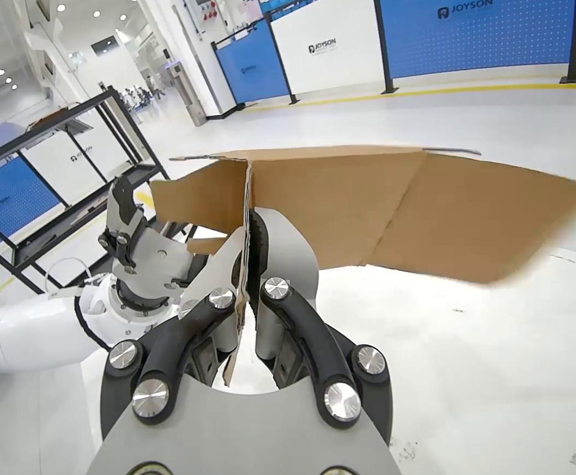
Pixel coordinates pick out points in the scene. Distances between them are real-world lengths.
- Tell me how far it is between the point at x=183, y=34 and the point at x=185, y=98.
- Best guess: 94.8 centimetres.
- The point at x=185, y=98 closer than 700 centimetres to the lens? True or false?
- true
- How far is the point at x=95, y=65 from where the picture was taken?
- That's 375.3 centimetres.
